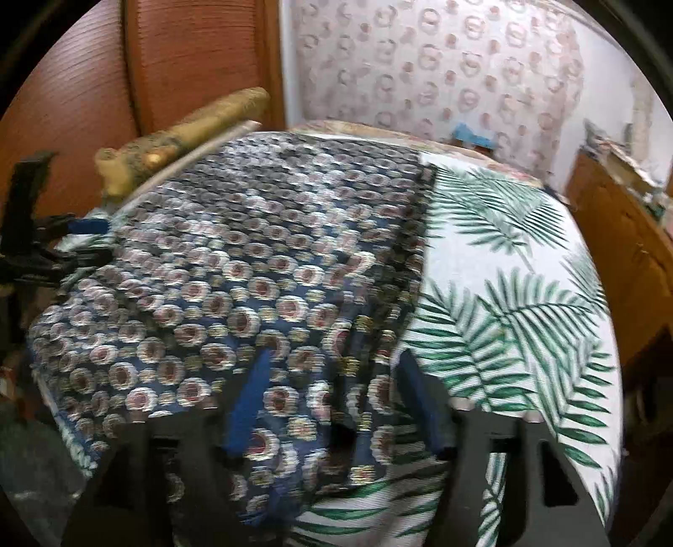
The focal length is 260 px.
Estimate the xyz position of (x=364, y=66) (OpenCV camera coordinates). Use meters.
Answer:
(0.188, -1.651, 1.500)

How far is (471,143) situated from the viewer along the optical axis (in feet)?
4.860

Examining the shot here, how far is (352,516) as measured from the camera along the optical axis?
9.8 cm

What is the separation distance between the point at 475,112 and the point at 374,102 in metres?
0.747

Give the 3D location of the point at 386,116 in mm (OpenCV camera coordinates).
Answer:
(359, -1286, 1710)

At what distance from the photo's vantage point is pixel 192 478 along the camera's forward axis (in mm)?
45

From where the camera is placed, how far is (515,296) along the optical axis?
188mm

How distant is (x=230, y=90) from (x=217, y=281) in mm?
1191

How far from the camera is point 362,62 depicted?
148.0 centimetres

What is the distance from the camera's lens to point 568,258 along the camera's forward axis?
22.5cm

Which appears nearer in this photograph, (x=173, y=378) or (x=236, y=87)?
(x=173, y=378)

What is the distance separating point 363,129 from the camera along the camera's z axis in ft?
4.457

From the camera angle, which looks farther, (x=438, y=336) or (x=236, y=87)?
(x=236, y=87)

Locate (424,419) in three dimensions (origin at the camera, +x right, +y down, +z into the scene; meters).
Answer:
(0.027, 0.041, 0.074)

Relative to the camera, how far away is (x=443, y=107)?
149.9cm

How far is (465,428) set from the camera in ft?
0.205

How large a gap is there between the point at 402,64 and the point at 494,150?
909mm

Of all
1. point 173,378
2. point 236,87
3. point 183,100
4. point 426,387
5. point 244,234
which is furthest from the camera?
point 236,87

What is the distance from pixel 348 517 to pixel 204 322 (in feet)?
0.477

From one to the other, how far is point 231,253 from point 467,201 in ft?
0.828

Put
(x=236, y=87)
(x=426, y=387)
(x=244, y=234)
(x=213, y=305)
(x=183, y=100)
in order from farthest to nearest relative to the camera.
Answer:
(x=236, y=87), (x=183, y=100), (x=244, y=234), (x=213, y=305), (x=426, y=387)

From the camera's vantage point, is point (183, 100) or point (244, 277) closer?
point (244, 277)

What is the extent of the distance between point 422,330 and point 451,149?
1406 mm
